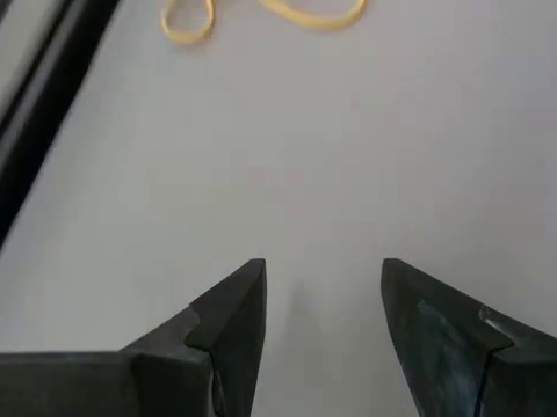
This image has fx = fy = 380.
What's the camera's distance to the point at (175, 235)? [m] roughly 0.162 metres
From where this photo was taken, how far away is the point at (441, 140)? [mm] roughly 158 millimetres
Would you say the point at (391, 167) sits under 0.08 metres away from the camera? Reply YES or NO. NO
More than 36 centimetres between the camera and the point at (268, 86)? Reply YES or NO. NO
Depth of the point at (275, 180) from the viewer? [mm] roughly 164 millimetres
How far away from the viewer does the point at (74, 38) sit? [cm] roughly 19.5 centimetres
